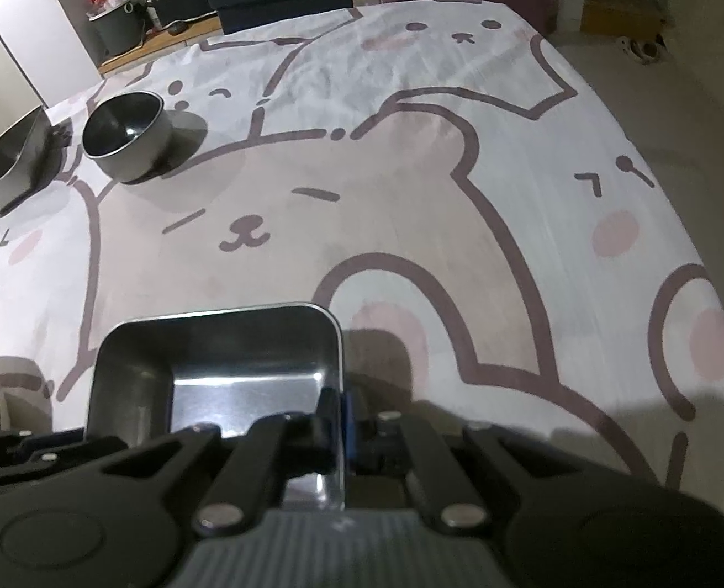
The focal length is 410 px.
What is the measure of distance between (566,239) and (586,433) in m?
0.118

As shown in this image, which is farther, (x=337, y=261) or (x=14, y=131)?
(x=14, y=131)

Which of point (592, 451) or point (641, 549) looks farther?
point (592, 451)

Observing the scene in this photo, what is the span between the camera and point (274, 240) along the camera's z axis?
0.849 ft

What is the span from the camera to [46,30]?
1.249 meters

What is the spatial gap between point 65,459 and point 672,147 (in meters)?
1.938

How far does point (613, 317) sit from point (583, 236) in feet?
0.187

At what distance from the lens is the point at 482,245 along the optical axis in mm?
239

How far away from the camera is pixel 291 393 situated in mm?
194

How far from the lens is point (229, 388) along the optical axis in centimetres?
19.8

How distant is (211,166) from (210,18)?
190.5cm

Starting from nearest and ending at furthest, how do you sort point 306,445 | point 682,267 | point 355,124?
1. point 306,445
2. point 682,267
3. point 355,124

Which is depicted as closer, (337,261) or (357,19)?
(337,261)

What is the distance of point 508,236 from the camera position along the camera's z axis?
240 mm

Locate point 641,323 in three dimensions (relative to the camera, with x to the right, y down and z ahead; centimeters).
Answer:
(16.6, 1.6, 20.2)

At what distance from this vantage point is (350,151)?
290 mm

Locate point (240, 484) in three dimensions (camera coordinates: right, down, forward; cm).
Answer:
(-2.1, 3.3, 6.4)

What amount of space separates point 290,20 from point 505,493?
527 mm

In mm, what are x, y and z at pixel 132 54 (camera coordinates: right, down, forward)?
(-1144, -1227, 1580)

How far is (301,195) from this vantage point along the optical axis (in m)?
0.275

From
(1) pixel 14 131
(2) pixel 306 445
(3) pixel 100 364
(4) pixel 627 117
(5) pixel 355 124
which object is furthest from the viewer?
(4) pixel 627 117

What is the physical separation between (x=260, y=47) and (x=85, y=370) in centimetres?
37.4

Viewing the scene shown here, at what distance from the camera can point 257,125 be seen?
0.321m
